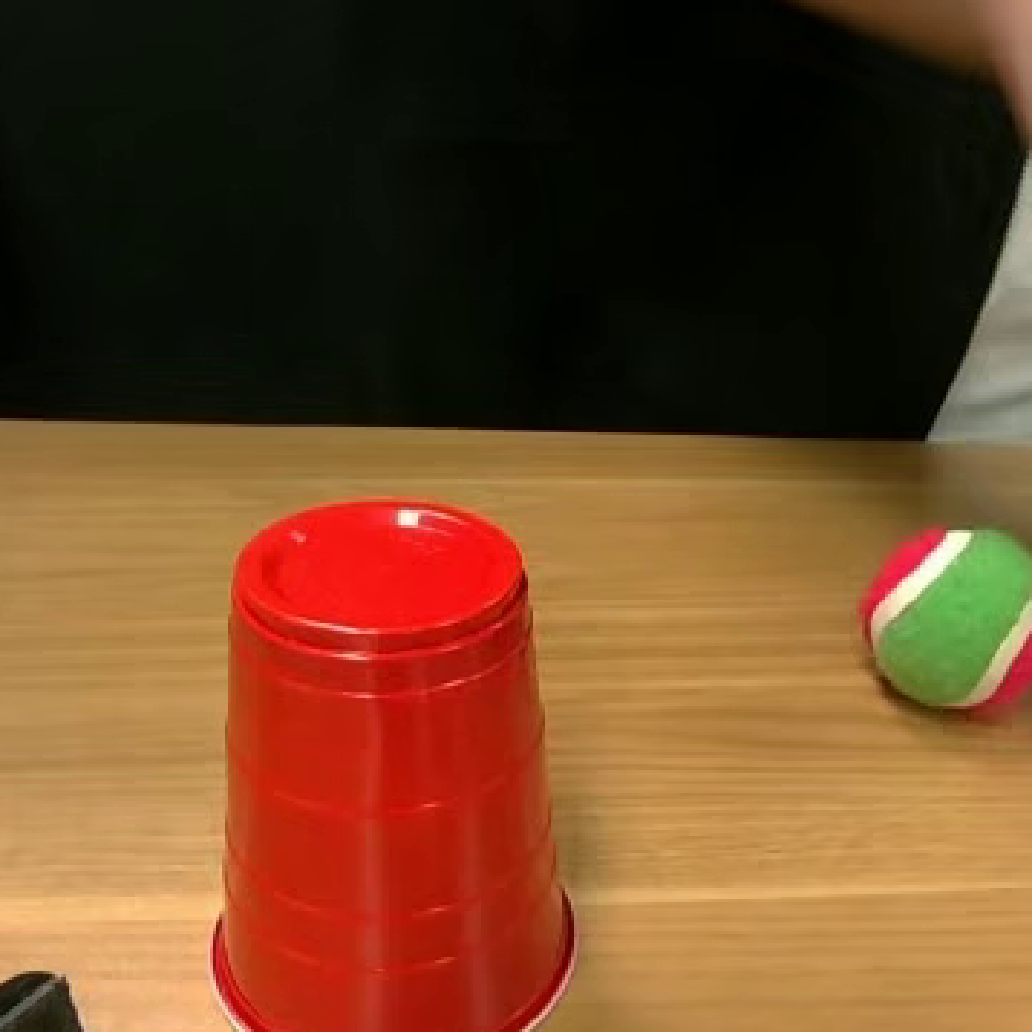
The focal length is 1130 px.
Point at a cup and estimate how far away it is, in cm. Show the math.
Pixel: (396, 938)
Edges: (229, 792), (546, 792)
Apparent span = 546 − 229 = 317 px
Physical span ≈ 6.9 cm
Depth = focal length × physical span ÷ apparent span = 1130 × 6.9 ÷ 317 = 24.6 cm
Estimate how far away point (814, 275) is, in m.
0.609
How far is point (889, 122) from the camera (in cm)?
57.3
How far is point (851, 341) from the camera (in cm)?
62.9
